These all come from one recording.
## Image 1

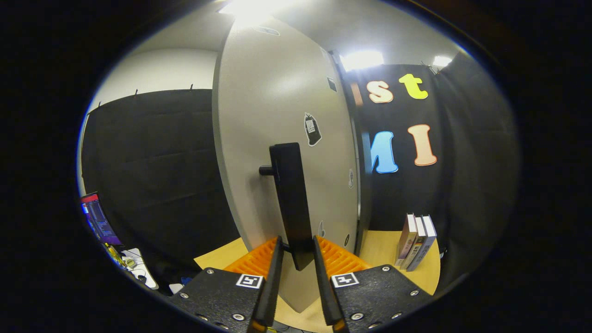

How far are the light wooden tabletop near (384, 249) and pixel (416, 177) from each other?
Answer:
It's about 55.5cm.
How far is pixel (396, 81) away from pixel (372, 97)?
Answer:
About 26.1cm.
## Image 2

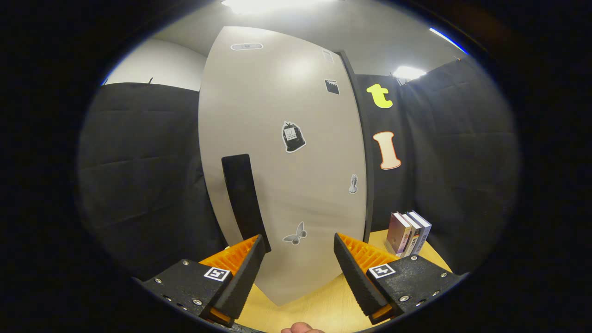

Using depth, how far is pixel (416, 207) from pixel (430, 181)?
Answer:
It's about 24.2cm.
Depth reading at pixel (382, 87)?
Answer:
Pixel (382, 87) sits about 90.6cm away.
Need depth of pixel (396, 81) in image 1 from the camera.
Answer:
Maybe 72.9cm.
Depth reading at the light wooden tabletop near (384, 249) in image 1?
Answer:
The light wooden tabletop near (384, 249) in image 1 sits about 56.2cm away.
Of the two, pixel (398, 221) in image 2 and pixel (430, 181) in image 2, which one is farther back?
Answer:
That's pixel (430, 181) in image 2.
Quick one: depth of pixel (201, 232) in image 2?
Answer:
Looks like 81.0cm.
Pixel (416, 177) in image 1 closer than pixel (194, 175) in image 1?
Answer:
Yes.
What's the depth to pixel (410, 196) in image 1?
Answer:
About 78.9cm.
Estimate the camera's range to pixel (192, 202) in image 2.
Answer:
It's about 82.8cm away.
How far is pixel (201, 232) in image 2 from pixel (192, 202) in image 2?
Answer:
Just about 24.9cm.
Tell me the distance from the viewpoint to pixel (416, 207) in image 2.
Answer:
About 82.3cm.
